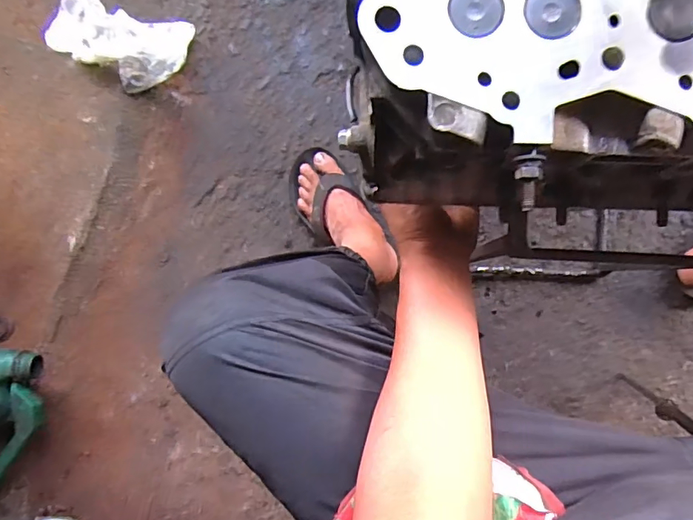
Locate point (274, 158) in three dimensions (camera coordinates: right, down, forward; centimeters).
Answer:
(-12.0, -17.3, 84.2)

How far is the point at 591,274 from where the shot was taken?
73.5 cm

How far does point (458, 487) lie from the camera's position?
287 mm

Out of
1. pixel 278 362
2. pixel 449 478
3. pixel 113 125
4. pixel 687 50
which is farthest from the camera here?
pixel 113 125

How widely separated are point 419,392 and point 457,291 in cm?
9.0

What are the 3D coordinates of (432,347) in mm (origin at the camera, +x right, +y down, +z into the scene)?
(63, 63, 338)

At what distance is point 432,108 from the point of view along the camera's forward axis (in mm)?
255

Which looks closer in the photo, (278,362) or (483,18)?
(483,18)

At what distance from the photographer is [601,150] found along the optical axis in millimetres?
261

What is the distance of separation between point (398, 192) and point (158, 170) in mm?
617

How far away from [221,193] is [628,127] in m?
0.696

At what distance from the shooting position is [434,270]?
372mm

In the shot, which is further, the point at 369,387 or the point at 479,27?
the point at 369,387

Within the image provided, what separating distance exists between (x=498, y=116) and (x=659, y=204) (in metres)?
0.146

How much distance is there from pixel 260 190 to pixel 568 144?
2.089 ft

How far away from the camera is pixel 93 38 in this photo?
81.7cm

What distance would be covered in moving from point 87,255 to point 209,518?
48.7 cm

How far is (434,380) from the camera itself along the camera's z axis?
0.325m

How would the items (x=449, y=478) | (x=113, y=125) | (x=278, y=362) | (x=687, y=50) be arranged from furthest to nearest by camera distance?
(x=113, y=125), (x=278, y=362), (x=449, y=478), (x=687, y=50)

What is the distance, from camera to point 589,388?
0.743m

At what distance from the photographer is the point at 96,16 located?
828 mm

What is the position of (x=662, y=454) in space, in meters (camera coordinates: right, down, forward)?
(0.239, 0.147, 0.333)

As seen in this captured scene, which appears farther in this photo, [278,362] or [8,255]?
[8,255]
